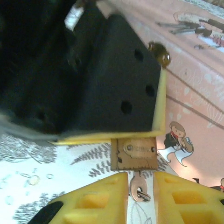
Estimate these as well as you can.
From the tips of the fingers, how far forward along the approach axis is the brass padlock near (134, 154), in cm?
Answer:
1 cm
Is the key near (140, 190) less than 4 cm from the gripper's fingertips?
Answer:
yes
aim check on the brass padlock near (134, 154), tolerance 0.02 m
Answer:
yes
